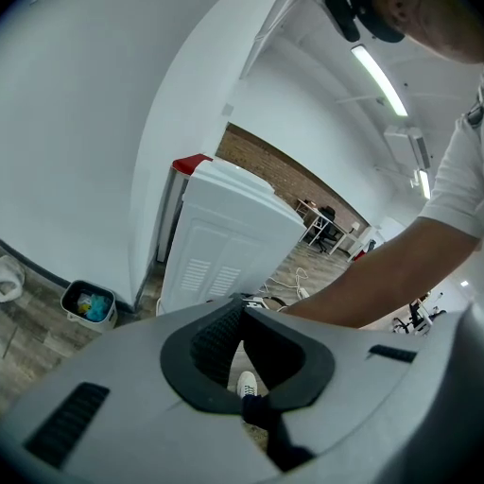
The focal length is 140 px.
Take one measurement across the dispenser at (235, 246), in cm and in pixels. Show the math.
Real span ≈ 26.3 cm
Edges: (175, 231), (283, 259)
Span in pixels = √((283 - 175)² + (259 - 231)²) = 112 px
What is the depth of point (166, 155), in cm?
50.2
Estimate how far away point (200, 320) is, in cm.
7.0
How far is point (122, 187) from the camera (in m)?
0.314
